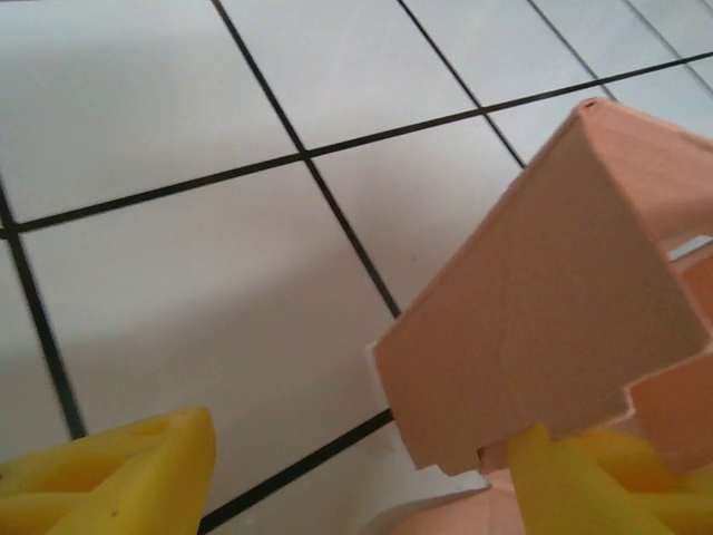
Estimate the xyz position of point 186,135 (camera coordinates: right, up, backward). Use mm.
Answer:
(-62, 50, -162)

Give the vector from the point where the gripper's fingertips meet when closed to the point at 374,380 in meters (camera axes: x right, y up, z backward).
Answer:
(0.005, -0.002, -0.049)

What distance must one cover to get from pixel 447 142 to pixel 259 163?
88 mm

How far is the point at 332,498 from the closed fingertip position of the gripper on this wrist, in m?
0.044

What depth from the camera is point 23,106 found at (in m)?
0.149

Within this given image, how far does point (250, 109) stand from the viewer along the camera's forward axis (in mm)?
176

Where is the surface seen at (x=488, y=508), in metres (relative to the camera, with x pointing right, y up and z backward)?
(0.041, -0.074, -0.135)

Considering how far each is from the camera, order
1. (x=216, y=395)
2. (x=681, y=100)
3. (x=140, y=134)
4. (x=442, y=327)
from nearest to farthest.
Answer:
(x=442, y=327) < (x=216, y=395) < (x=140, y=134) < (x=681, y=100)

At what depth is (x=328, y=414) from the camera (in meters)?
0.134

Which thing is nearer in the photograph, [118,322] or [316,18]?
[118,322]

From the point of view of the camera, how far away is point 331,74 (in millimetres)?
199

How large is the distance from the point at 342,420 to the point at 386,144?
11.5cm

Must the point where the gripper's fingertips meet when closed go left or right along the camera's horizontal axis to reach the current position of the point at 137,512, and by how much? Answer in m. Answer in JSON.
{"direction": "left", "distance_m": 0.033}

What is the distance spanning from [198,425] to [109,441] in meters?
0.017

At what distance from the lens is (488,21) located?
255mm

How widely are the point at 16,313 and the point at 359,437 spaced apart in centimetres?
10.4

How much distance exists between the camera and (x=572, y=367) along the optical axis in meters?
0.075

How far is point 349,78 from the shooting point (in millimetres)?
200

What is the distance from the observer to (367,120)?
19.2cm

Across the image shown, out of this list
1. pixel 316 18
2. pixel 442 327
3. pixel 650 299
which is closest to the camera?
pixel 650 299

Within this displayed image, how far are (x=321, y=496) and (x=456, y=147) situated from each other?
153mm

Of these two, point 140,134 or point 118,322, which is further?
point 140,134

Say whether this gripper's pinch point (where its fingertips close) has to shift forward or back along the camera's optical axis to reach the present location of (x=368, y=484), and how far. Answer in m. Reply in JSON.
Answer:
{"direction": "forward", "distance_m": 0.035}

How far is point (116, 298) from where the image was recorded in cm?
13.1

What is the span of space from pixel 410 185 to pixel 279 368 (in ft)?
0.306

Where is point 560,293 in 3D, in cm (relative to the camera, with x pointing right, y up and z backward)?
(3.5, -0.4, -7.4)

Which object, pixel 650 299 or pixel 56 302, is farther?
pixel 56 302
